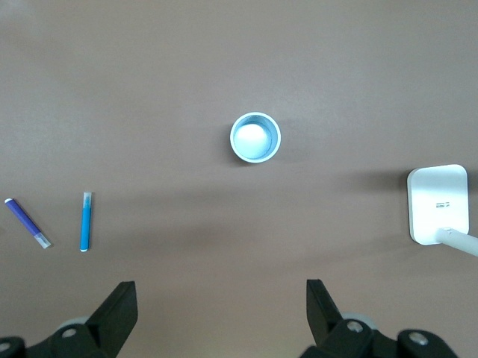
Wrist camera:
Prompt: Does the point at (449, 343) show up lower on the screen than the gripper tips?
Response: Yes.

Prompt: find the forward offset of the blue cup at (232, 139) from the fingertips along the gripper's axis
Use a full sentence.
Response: The along-axis distance from the fingertips to the blue cup at (232, 139) works out to 14.4 inches.

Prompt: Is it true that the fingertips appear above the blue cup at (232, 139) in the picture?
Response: No.

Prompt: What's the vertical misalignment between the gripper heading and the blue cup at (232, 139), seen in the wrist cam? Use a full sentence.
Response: Aligning the fingers with the blue cup at (232, 139), as seen in the wrist camera, takes a vertical move of 3.6 inches up.

